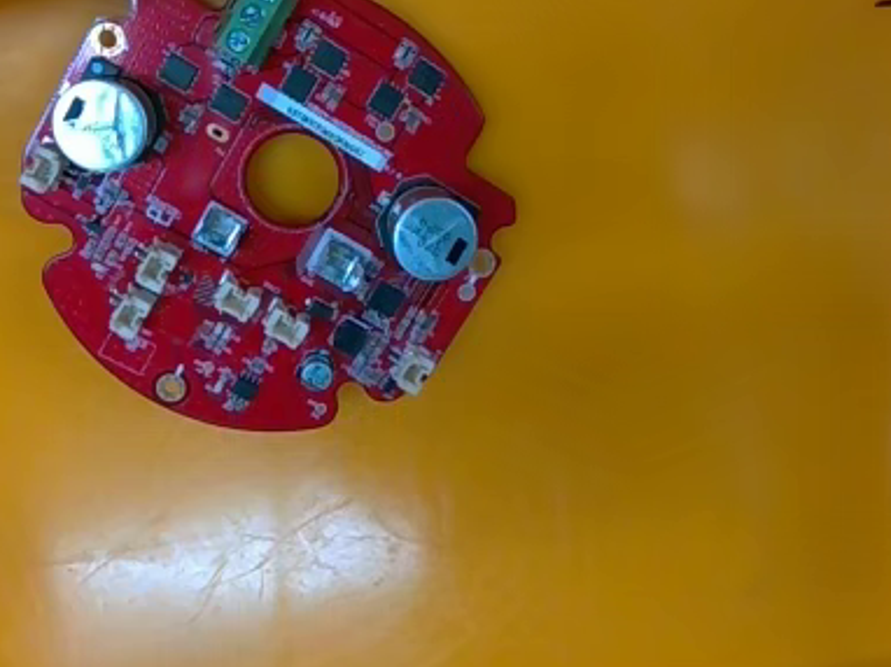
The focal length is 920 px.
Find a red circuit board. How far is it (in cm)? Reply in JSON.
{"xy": [187, 353], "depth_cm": 18.6}
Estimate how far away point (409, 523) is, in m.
0.23
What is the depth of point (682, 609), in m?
0.25
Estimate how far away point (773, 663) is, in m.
0.26
